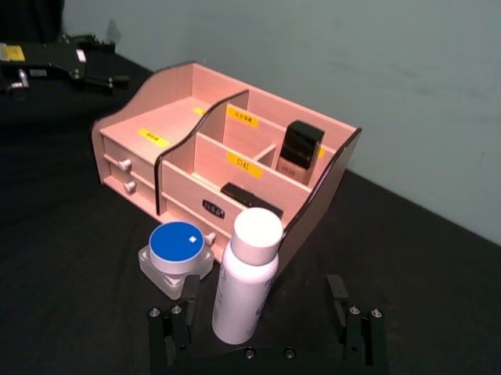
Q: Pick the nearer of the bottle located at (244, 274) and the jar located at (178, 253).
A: The bottle.
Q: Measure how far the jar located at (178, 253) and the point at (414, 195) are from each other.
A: Approx. 0.425 m.
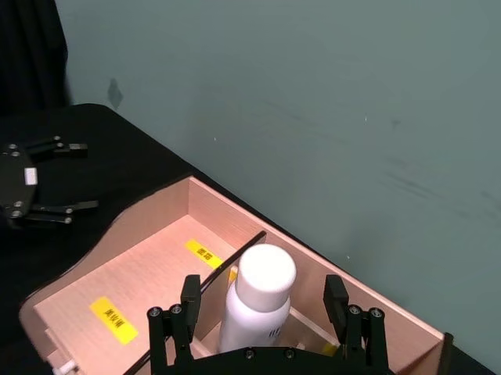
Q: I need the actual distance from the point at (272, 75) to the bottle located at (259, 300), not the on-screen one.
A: Approx. 0.325 m.
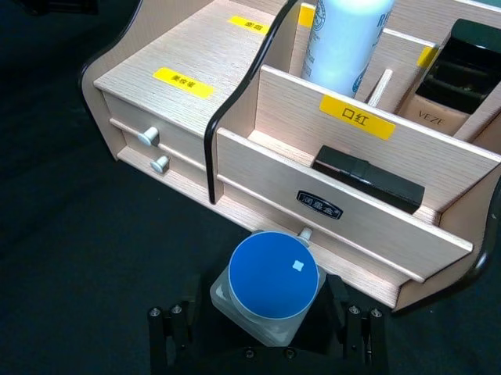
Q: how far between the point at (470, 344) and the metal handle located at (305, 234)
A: Approx. 0.136 m.
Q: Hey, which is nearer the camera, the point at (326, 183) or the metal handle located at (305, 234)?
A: The point at (326, 183).
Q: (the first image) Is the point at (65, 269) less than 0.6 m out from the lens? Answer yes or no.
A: Yes.
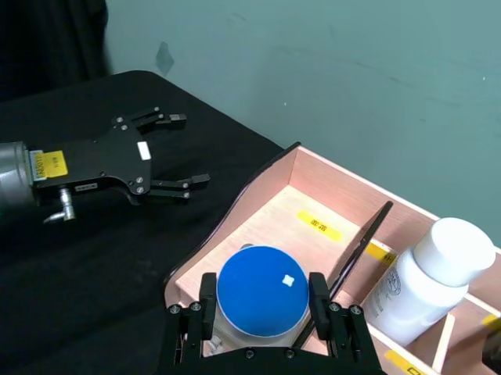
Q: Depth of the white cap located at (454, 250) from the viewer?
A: Approx. 0.172 m.
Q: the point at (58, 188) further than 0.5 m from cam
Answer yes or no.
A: No.
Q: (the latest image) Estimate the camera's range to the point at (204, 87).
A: Approx. 0.644 m.
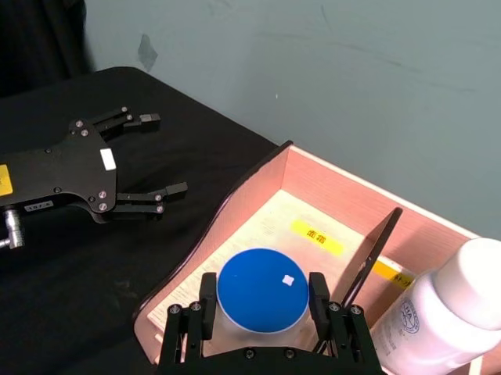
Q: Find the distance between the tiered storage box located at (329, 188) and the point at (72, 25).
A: Approx. 0.785 m.
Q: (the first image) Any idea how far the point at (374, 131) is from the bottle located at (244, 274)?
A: Approx. 0.401 m.
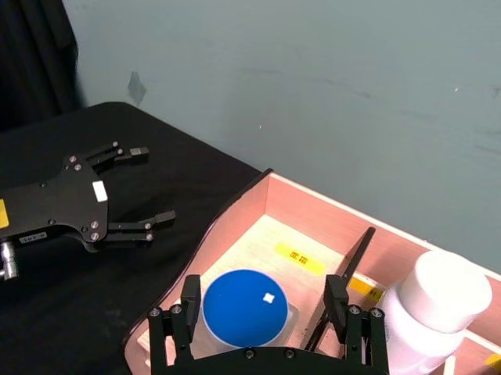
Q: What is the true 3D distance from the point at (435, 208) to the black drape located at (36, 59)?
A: Approx. 0.857 m.
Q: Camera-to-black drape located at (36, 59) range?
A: Approx. 0.706 m.
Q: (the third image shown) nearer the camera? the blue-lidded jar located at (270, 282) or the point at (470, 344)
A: The blue-lidded jar located at (270, 282).
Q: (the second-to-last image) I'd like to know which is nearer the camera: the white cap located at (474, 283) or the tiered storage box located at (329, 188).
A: The white cap.
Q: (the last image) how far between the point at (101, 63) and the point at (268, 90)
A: Approx. 0.473 m.
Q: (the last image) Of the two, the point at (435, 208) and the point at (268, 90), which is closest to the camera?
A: The point at (435, 208).
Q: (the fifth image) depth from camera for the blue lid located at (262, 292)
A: Approx. 0.157 m.
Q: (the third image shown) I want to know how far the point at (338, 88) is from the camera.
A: Approx. 0.212 m.
